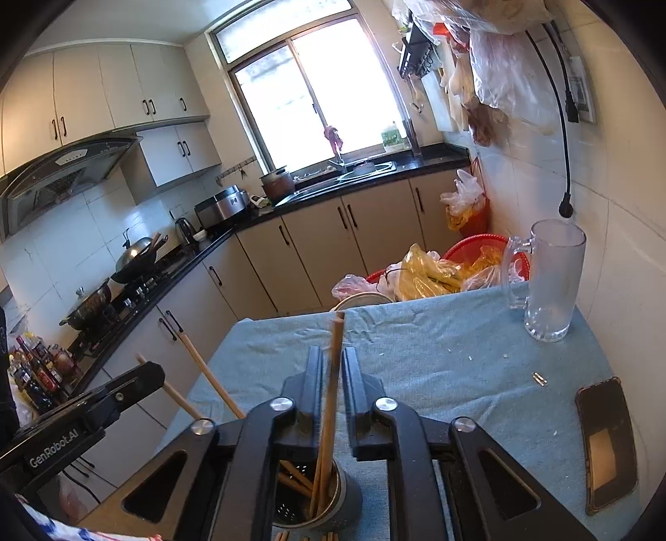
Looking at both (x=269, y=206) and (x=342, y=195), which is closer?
(x=342, y=195)

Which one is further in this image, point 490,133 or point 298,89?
point 298,89

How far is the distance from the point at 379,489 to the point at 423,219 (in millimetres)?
1255

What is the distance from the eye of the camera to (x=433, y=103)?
3.618 feet

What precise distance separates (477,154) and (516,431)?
1082mm

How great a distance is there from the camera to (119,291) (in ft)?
3.79

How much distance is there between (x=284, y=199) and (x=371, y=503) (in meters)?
1.68

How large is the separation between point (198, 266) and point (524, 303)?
134.7 centimetres

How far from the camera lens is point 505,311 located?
33.3 cm

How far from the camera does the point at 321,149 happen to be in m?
1.73

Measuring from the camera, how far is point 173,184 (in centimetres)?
152.2

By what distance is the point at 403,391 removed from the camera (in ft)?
0.98

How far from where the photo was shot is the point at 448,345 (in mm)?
333

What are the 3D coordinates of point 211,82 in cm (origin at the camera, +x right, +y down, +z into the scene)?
(-94.2, -165.7, 139.8)

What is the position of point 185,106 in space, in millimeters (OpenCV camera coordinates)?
(-1050, -1331, 1303)

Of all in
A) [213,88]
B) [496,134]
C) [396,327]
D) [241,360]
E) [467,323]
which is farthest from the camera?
[213,88]

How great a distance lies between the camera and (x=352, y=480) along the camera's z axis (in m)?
0.20

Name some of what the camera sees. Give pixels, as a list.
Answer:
- phone (605,445)
- clear glass mug (549,279)
